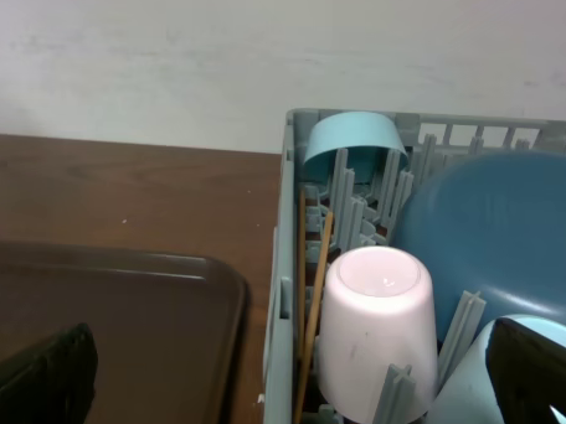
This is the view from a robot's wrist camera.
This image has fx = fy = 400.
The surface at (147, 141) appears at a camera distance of 633 mm.
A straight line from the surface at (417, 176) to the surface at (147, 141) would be 411 mm long.
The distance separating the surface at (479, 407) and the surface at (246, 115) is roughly 501 mm.
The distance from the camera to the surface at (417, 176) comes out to 481 mm.
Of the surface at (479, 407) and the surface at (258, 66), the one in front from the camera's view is the surface at (479, 407).
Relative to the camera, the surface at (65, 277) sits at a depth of 357 mm.
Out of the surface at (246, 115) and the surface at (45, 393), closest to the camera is the surface at (45, 393).
